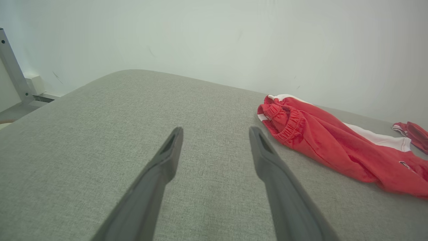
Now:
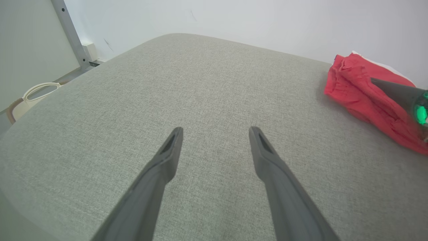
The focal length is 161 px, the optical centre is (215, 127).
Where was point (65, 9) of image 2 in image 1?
[6, 41]
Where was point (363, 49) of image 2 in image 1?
[302, 79]
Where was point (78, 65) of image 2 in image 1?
[19, 100]
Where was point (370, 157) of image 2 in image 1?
[312, 190]
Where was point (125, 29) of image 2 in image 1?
[77, 62]
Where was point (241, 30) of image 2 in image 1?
[196, 65]
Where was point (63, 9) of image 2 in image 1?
[3, 41]
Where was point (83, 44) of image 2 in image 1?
[26, 77]
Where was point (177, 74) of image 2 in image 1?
[125, 118]
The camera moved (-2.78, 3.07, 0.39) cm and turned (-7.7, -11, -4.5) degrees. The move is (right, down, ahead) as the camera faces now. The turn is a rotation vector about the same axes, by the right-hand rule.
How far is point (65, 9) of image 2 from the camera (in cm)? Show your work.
Match in image 1: (6, 41)
Lens distortion: too large to triangulate
Estimated depth ≈ 62.8 cm
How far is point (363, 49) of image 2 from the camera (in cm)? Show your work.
Match in image 1: (302, 79)
Lens distortion: too large to triangulate
Estimated depth ≈ 50.4 cm
